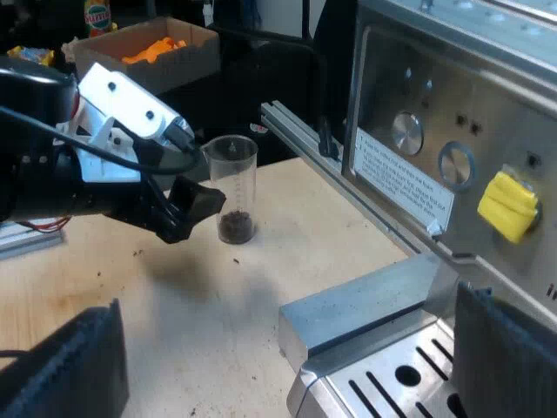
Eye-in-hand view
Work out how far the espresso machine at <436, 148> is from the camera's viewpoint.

Somewhere near 22.1 cm.

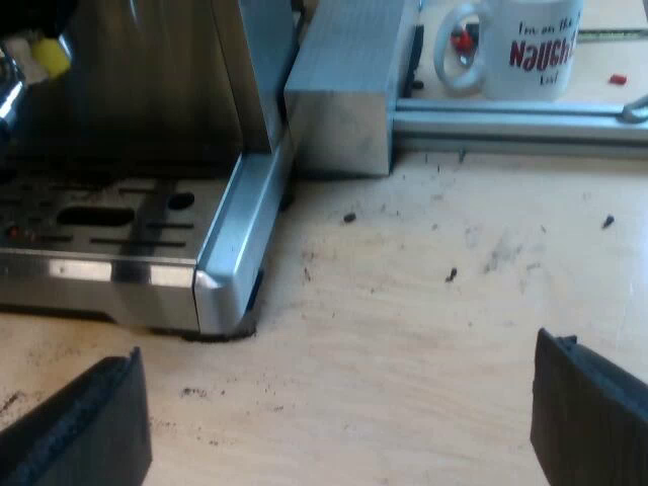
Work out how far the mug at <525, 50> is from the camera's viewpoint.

Somewhere near 50.5 cm.

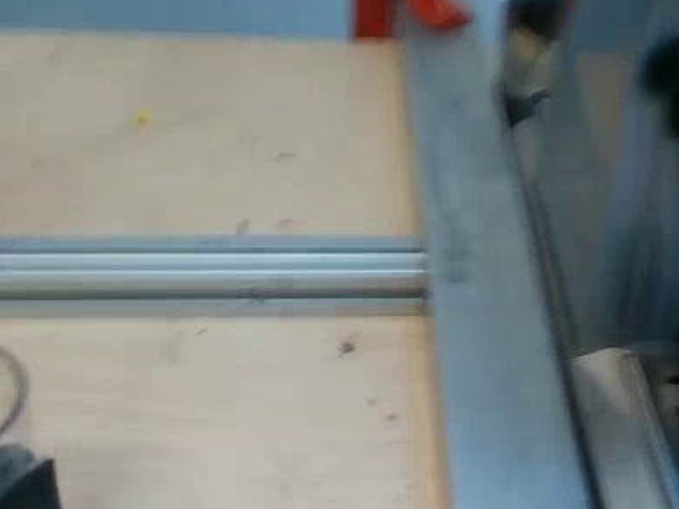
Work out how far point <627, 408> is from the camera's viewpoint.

Somewhere near 41.0 cm.

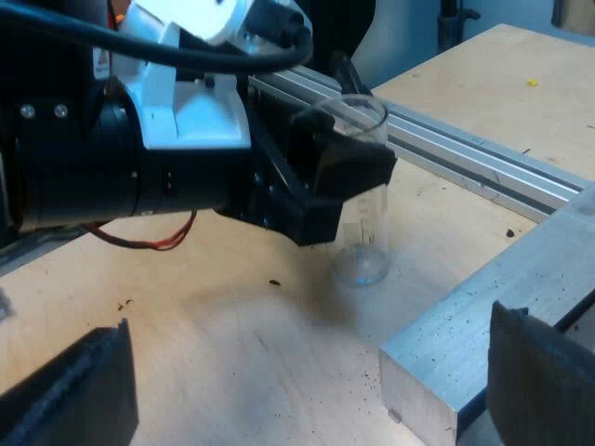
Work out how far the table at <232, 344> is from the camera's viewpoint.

Somewhere near 36.1 cm.

